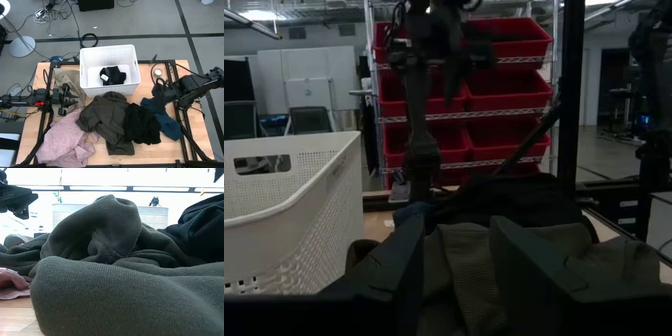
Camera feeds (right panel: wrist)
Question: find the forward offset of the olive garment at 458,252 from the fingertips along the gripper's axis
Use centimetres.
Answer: 13.7cm

